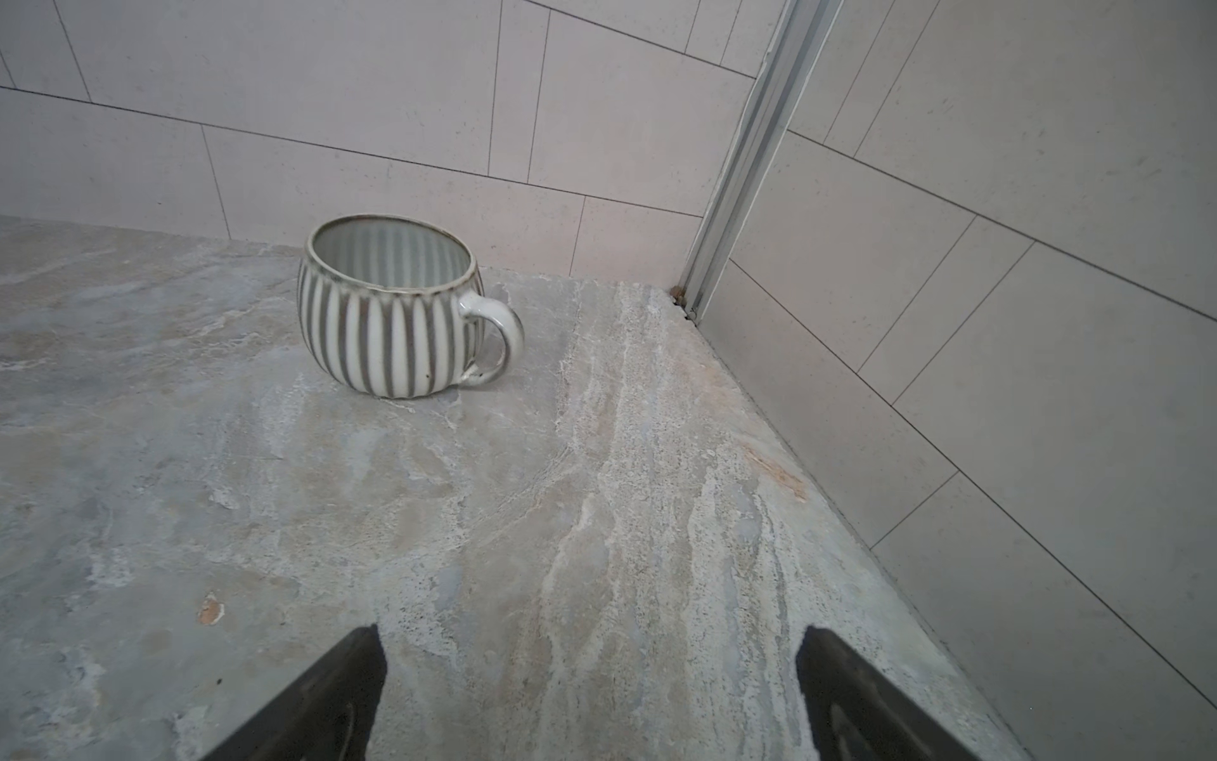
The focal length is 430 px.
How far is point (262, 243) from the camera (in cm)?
35.4
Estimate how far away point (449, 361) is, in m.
0.244
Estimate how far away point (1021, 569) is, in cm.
25.7
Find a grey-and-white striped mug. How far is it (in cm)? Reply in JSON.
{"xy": [395, 307], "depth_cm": 21.4}
